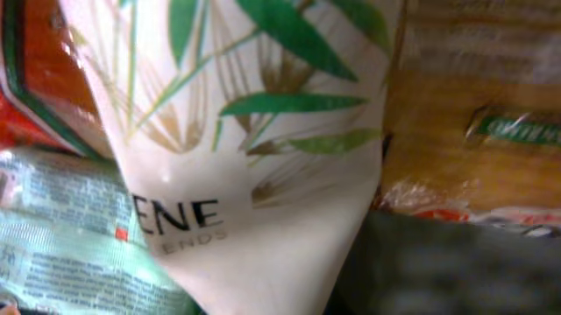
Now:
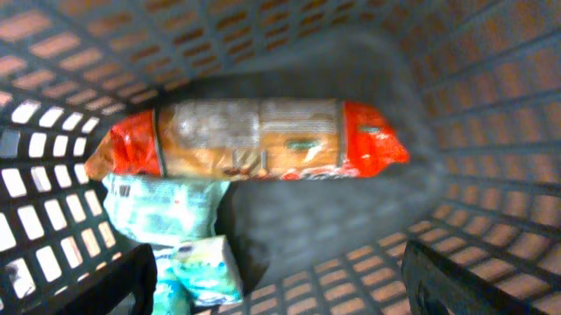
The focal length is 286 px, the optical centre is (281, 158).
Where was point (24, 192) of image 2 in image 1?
out of view
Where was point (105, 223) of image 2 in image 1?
out of view
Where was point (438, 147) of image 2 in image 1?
out of view
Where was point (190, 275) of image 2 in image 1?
out of view
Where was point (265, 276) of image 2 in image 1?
out of view
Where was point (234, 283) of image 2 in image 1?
out of view
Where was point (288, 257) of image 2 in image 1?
out of view
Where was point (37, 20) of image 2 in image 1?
out of view
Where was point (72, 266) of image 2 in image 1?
out of view
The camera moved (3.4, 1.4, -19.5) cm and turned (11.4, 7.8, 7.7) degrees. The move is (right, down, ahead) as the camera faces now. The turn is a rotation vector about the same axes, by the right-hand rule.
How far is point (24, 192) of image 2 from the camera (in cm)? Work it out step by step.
Match in image 1: out of view, so can't triangulate
Depth by eye ≈ 22.0 cm
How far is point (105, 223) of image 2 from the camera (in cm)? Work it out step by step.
Match in image 1: out of view, so can't triangulate
Depth by eye ≈ 29.2 cm
